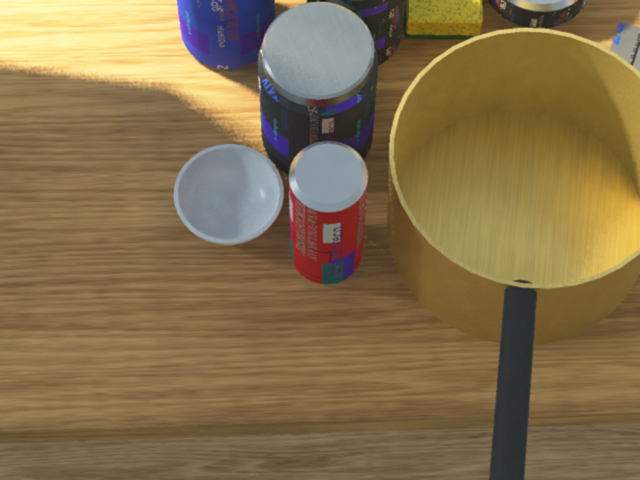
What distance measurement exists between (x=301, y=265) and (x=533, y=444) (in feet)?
3.143

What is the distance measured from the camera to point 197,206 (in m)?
1.318

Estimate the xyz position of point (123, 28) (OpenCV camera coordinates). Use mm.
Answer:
(-154, -165, 1386)

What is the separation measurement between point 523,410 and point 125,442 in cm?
111.3

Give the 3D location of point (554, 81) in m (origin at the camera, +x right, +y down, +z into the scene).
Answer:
(0.173, -0.117, 1.310)

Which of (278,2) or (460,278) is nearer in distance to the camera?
(460,278)

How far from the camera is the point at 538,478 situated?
2151 mm

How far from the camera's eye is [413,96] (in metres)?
1.247

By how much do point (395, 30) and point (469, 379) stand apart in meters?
0.272

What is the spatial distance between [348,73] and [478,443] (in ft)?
3.376

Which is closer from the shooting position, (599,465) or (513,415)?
(513,415)

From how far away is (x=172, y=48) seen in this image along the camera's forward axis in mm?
1379

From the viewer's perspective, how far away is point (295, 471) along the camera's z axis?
2.153 meters

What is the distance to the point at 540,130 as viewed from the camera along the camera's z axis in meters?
1.348

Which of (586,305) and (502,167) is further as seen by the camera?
(502,167)

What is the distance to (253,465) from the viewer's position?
7.072 ft

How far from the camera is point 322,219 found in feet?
3.908

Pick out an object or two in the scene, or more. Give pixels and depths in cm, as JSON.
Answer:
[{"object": "bowl", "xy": [228, 194], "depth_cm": 132.4}, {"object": "jar", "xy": [316, 81], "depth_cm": 121.9}]
